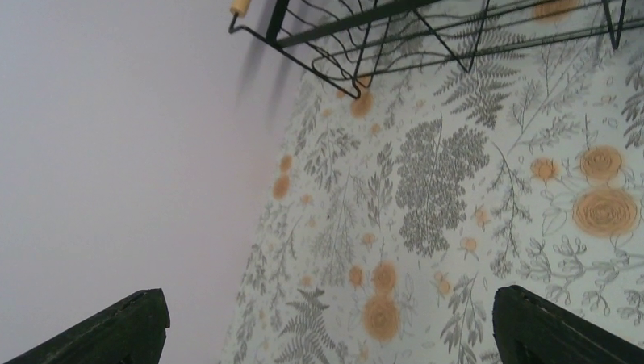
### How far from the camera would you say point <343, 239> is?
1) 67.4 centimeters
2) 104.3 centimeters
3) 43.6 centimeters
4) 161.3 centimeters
3)

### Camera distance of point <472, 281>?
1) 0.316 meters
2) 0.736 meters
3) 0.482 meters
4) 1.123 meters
1)

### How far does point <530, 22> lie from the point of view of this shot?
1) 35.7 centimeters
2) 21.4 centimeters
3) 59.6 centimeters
1)

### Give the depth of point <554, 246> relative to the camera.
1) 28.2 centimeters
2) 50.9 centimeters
1)

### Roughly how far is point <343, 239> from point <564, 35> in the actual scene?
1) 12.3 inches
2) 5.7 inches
1)

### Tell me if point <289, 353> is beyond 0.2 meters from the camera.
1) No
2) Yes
2)

